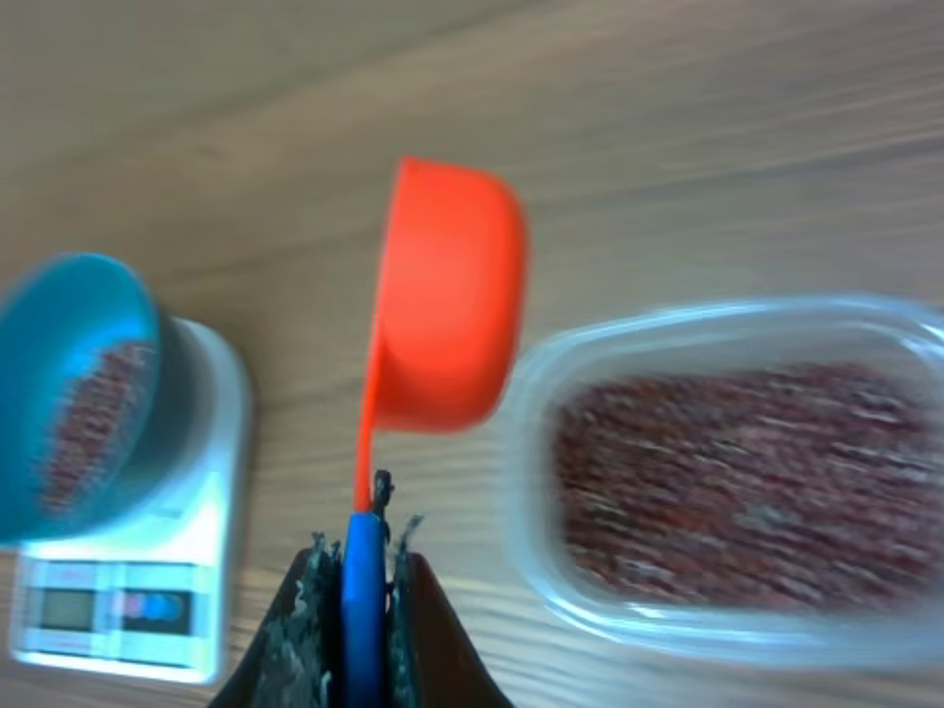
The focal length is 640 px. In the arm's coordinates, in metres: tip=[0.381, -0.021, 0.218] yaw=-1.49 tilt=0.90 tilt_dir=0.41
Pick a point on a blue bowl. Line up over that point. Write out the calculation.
Blue bowl: pixel (79, 307)
Going straight down, the gripper lands at: (546, 608)
Offset right in the image ≈ -0.285 m
Offset up in the image ≈ 0.182 m
Image right, in the arm's axes = (cos(yaw), sin(yaw)) = (cos(-1.49), sin(-1.49)) = (0.081, -0.997)
Image up, in the arm's axes = (-sin(yaw), cos(yaw)) = (0.997, 0.081)
Move = offset right × image right + offset up × image up = -0.285 × (0.081, -0.997) + 0.182 × (0.997, 0.081) = (0.158, 0.299) m
Target = tip + move = (0.381, -0.021) + (0.158, 0.299) = (0.539, 0.278) m
Distance to move = √(0.158² + 0.299²) = 0.338 m
Lined up already (within 0.02 m)? 0.338 ≥ 0.02, so no
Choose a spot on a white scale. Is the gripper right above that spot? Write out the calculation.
White scale: pixel (122, 589)
Going straight down, the gripper lands at: (546, 608)
Offset right in the image ≈ -0.261 m
Offset up in the image ≈ 0.011 m
Image right, in the arm's axes = (cos(yaw), sin(yaw)) = (cos(-1.49), sin(-1.49)) = (0.081, -0.997)
Image up, in the arm's axes = (-sin(yaw), cos(yaw)) = (0.997, 0.081)
Move = offset right × image right + offset up × image up = -0.261 × (0.081, -0.997) + 0.011 × (0.997, 0.081) = (-0.010, 0.261) m
Target = tip + move = (0.381, -0.021) + (-0.010, 0.261) = (0.371, 0.240) m
Distance to move = √((-0.010)² + 0.261²) = 0.261 m
Lined up (within 0.02 m)? 0.261 ≥ 0.02, so no
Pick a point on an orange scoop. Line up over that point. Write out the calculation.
Orange scoop: pixel (455, 242)
Going straight down, the gripper lands at: (546, 608)
Offset right in the image ≈ 0.011 m (as if seen from straight overhead; perspective puts the point's pixel left of the landing spot)
Offset up in the image ≈ 0.064 m
Image right, in the arm's axes = (cos(yaw), sin(yaw)) = (cos(-1.49), sin(-1.49)) = (0.081, -0.997)
Image up, in the arm's axes = (-sin(yaw), cos(yaw)) = (0.997, 0.081)
Move = offset right × image right + offset up × image up = 0.011 × (0.081, -0.997) + 0.064 × (0.997, 0.081) = (0.065, -0.006) m
Target = tip + move = (0.381, -0.021) + (0.065, -0.006) = (0.446, -0.027) m
Distance to move = √(0.065² + (-0.006)²) = 0.065 m
Lined up already (within 0.02 m)? 0.065 ≥ 0.02, so no
